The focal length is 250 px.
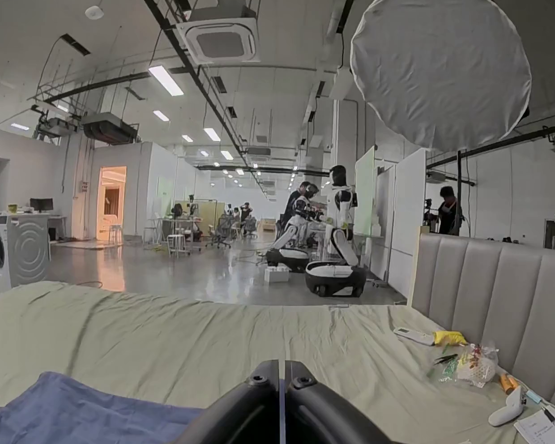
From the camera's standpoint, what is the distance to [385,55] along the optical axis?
0.921 meters

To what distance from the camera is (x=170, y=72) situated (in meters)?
4.047

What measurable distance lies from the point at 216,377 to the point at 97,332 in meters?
0.425

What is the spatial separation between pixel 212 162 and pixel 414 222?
21.234ft

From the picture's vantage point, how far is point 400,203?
3.033 metres

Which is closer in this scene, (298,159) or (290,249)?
(290,249)

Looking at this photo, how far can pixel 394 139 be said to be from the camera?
6677mm

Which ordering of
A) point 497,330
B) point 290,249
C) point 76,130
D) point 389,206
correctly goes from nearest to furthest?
point 497,330, point 389,206, point 290,249, point 76,130

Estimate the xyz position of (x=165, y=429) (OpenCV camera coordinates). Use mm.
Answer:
(-190, 332, 294)

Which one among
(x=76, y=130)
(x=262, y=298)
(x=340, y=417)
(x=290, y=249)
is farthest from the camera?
(x=76, y=130)

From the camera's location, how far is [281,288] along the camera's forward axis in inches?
120.18

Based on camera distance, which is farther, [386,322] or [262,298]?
[262,298]

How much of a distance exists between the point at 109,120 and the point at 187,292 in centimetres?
549.5

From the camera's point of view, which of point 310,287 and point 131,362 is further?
point 310,287

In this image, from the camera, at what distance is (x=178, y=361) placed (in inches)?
20.55

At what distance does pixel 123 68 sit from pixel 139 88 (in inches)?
62.30

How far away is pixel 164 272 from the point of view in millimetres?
3642

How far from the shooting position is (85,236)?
6.165 m

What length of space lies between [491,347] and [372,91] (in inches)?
45.30

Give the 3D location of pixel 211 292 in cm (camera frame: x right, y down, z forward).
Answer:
(-79.5, 81.7, 286.3)

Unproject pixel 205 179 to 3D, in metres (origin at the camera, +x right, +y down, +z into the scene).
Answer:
(-2.203, -1.325, 7.556)

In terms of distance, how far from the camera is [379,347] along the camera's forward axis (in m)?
0.640

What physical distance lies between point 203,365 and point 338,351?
14.47 inches
